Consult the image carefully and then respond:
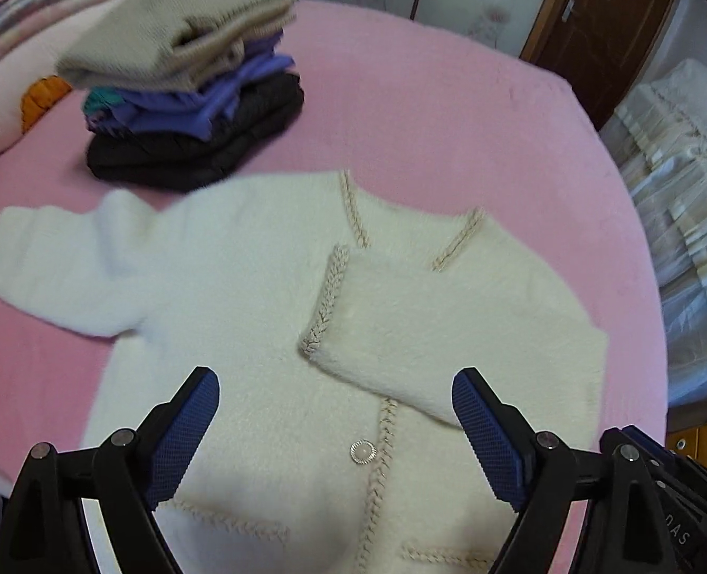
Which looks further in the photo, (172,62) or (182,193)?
(182,193)

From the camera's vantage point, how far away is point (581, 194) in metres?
0.56

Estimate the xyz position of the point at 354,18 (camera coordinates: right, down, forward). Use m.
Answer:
(0.027, -1.048, 0.948)

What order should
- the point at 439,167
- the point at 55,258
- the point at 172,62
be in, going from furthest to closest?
the point at 439,167 → the point at 55,258 → the point at 172,62

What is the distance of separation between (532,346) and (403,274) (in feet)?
0.63

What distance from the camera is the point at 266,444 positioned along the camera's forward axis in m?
0.28

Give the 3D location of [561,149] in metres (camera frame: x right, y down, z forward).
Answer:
(0.533, -0.342, 0.646)

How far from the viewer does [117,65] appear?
0.22 meters

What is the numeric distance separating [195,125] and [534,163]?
0.64 m

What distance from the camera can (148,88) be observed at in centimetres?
25.7

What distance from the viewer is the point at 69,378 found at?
0.27 metres

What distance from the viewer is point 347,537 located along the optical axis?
24.2 cm

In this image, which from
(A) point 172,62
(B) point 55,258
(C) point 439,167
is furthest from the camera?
(C) point 439,167

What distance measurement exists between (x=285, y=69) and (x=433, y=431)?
547mm

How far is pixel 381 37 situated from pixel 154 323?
1081 millimetres

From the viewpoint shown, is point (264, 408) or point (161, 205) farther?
point (161, 205)

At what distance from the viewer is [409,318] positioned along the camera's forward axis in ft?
1.16

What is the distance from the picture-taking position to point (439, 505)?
10.67 inches

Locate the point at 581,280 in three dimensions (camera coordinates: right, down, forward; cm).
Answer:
(38.3, -1.0, 44.7)

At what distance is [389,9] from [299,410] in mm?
2134

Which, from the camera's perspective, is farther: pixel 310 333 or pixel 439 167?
pixel 439 167

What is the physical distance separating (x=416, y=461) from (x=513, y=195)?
46.4 centimetres

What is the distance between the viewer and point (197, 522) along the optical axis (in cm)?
22.8
